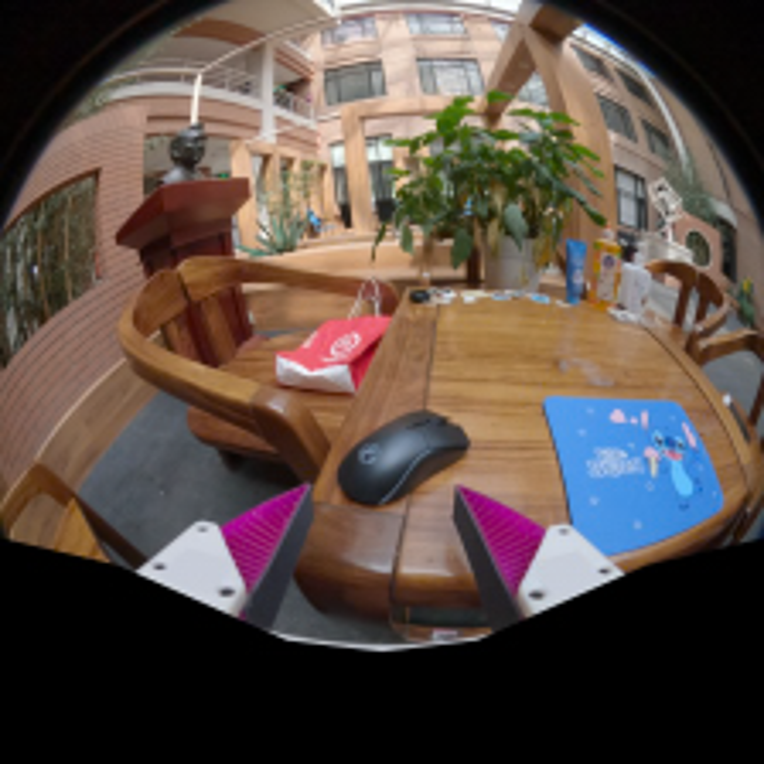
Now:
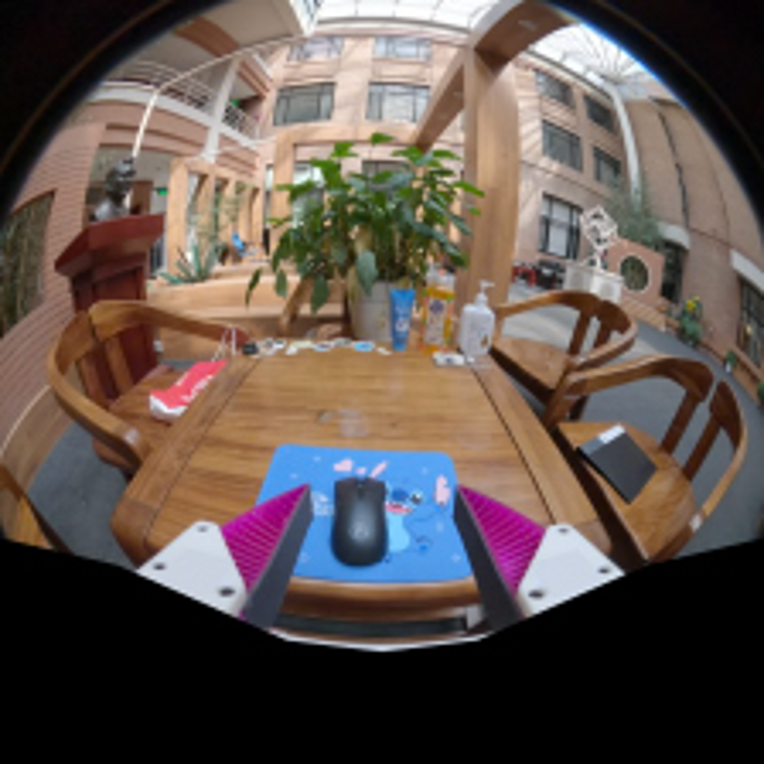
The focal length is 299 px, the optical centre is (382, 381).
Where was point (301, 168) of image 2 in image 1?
[369, 144]
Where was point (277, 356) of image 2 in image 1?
[456, 304]
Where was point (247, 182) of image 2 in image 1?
[313, 160]
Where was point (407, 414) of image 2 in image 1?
[629, 365]
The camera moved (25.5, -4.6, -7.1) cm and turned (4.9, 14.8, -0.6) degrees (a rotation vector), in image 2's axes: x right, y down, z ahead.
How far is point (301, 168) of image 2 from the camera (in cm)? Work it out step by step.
In image 1: (369, 144)
Lens distortion: too large to triangulate
Estimated depth ≈ 548.1 cm
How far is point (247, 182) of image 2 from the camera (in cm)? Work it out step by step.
In image 1: (313, 160)
Lens distortion: too large to triangulate
Estimated depth ≈ 562.9 cm
